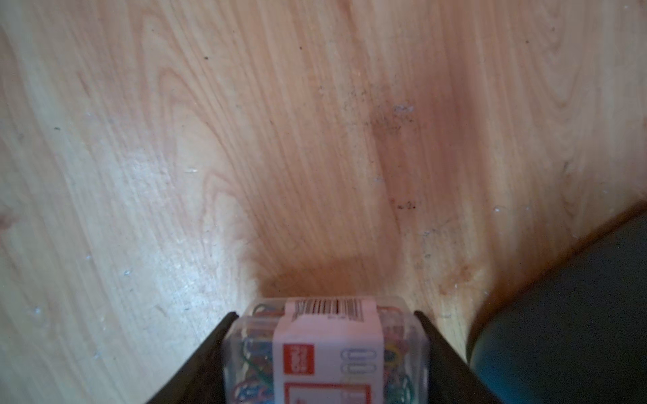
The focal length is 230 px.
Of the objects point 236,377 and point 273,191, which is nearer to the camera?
point 236,377

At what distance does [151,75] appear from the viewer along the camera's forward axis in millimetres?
94

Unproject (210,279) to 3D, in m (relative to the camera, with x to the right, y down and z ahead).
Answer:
(-0.057, 0.038, 0.111)

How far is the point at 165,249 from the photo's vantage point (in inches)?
4.12

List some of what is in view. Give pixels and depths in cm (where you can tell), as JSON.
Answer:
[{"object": "tray", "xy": [577, 315], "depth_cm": 12.5}, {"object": "clip box", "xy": [327, 352]}]

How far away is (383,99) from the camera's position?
11.6 centimetres

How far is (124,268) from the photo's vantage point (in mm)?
102

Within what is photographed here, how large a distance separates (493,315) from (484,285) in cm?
2.4

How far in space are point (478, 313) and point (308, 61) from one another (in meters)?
0.178

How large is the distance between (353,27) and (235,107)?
0.218 ft

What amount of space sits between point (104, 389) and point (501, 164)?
23.8cm

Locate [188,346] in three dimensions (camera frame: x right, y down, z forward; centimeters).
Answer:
(-6.9, 7.0, 11.3)

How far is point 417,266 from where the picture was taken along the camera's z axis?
13.5 centimetres

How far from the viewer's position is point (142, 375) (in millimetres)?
110

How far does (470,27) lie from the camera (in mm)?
121

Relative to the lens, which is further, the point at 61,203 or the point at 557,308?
the point at 557,308

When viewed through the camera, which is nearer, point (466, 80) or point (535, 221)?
point (466, 80)

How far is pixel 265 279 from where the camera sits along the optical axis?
116 millimetres
